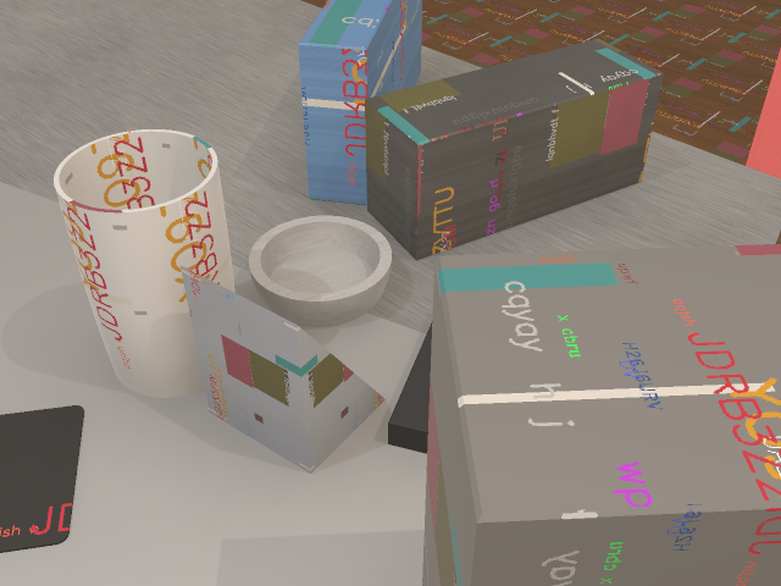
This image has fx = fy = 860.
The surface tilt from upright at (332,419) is 0°.
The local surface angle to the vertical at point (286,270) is 90°.
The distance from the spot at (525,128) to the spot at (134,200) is 15.1 cm.
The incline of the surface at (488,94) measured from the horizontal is 0°.
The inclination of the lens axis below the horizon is 39°.
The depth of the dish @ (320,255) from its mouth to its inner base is 1.2 cm.
